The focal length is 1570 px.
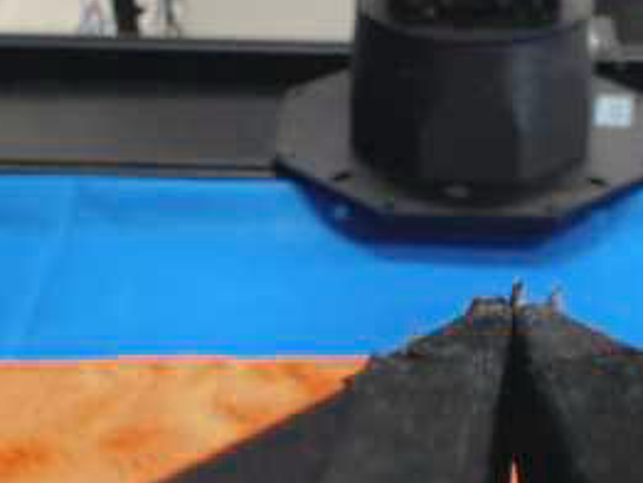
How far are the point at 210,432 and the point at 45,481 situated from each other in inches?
2.67

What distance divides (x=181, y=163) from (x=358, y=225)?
0.120 metres

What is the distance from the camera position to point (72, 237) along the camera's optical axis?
2.585ft

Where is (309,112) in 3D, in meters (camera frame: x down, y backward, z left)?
(-0.072, -0.879, 0.007)

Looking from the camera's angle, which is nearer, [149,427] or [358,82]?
[149,427]

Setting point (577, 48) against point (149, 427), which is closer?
point (149, 427)

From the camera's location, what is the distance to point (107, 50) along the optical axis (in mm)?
970

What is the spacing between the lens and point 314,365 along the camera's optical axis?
0.678m

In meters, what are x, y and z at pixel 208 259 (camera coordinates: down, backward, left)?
(0.009, -0.763, 0.054)

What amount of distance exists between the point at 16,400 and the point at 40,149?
250 millimetres

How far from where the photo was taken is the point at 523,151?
77.1 cm

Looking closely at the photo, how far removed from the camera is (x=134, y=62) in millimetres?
967

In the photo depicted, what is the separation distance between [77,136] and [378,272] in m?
0.232

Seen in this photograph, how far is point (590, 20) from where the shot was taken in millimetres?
778

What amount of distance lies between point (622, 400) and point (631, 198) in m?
0.709

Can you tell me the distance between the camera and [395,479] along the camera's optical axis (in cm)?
9.1

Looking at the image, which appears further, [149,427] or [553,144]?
[553,144]

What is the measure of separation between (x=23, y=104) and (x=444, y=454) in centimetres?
86.2

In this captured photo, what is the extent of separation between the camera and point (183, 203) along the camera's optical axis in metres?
0.817

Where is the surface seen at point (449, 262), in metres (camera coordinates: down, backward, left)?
(0.010, -0.756, -0.062)

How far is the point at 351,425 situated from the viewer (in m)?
0.103
